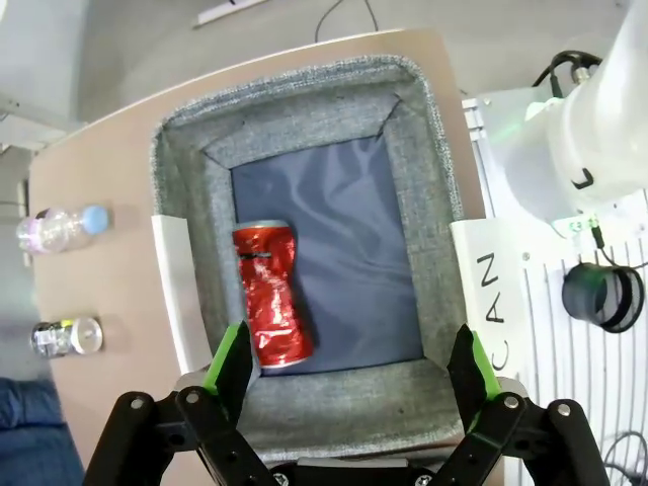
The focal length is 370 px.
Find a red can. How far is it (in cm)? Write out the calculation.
Location: (268, 294)
Edge pixels: (261, 225), (286, 366)
Span in the image = √((286 - 261)² + (366 - 225)²) = 143 px
Physical span ≈ 12.2 cm
Depth = focal length × physical span / span in the image = 370 × 12.2 / 143 = 31.6 cm
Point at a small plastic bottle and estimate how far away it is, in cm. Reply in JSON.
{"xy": [61, 228], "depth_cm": 37.0}
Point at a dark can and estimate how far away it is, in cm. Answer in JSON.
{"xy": [66, 337], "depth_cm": 35.9}
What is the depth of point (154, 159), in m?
0.265
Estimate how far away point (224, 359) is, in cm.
11.8
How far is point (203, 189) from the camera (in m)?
0.341
